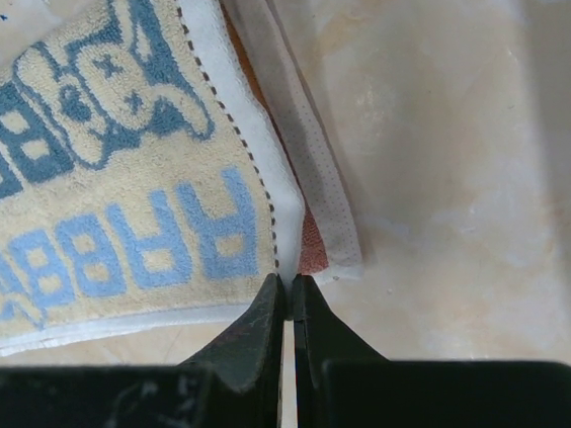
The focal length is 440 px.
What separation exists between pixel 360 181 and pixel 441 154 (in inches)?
1.14

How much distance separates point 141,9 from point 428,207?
120mm

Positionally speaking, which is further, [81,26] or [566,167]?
[81,26]

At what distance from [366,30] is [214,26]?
5.0 centimetres

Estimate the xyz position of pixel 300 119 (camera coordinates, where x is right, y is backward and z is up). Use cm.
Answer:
(0.5, -15.3, 3.3)

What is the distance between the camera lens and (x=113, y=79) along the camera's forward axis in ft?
0.553

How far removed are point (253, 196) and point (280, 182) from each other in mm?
14

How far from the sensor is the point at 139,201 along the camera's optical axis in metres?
0.186

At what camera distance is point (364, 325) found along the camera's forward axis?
176 millimetres

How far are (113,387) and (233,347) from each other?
0.053m

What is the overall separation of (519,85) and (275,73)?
0.077 m

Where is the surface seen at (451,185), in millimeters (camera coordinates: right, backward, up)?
(55, -142, 9)

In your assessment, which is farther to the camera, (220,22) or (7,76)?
(7,76)

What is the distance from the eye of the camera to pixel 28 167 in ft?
0.664

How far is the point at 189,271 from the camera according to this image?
0.191m

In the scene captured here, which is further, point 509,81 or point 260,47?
point 260,47

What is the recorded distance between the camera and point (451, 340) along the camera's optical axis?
0.163 m

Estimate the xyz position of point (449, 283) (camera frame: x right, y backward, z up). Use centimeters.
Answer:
(5.9, -15.5, -2.5)

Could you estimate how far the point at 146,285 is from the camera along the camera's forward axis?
204mm

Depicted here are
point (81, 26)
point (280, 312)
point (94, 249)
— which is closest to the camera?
point (280, 312)

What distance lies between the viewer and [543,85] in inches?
4.78

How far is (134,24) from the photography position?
0.515 feet

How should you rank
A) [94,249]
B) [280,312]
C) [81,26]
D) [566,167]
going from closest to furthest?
[280,312]
[566,167]
[81,26]
[94,249]
